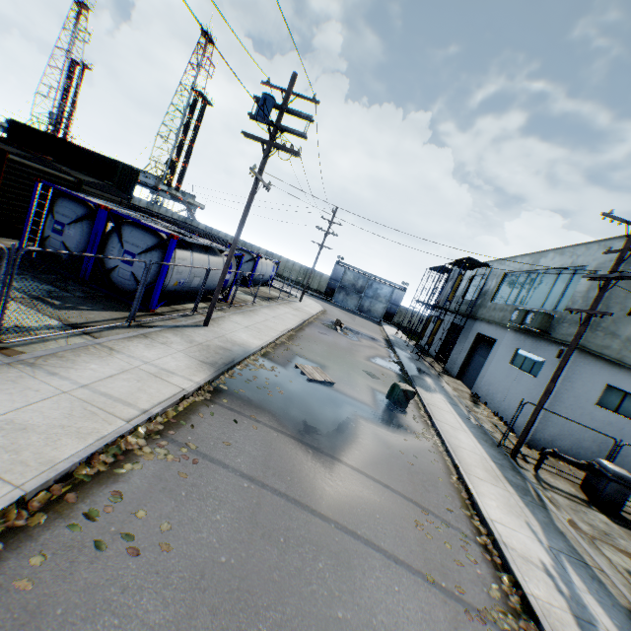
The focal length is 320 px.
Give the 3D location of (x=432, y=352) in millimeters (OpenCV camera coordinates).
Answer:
(12209, 3864, 32969)

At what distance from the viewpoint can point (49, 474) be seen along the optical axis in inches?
166

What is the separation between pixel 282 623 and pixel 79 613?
2.19 meters

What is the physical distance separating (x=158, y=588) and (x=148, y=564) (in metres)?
0.32

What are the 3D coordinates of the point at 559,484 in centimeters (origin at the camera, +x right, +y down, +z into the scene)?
(877, 608, 1134)

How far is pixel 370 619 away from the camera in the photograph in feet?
14.0

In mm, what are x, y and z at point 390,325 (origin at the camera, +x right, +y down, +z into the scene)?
(11326, 1554, 47375)

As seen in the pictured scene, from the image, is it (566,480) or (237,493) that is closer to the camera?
(237,493)

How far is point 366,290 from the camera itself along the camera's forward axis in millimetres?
48812

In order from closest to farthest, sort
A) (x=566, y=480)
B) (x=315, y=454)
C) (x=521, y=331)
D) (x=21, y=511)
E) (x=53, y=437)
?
(x=21, y=511) → (x=53, y=437) → (x=315, y=454) → (x=566, y=480) → (x=521, y=331)

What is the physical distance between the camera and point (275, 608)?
392 cm

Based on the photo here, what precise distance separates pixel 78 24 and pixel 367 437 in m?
98.1

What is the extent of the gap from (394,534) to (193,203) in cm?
7086

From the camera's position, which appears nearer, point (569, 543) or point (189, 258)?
point (569, 543)

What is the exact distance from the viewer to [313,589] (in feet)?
14.3

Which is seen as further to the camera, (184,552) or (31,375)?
(31,375)

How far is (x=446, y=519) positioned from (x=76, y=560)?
6.87 m

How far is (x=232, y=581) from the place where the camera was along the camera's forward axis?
404 cm

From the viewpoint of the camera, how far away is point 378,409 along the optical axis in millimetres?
11992

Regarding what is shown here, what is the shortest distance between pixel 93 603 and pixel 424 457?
8559mm

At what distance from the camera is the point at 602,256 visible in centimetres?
1408

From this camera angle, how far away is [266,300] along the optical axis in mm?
25016

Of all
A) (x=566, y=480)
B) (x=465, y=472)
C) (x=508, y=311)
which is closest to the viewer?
(x=465, y=472)
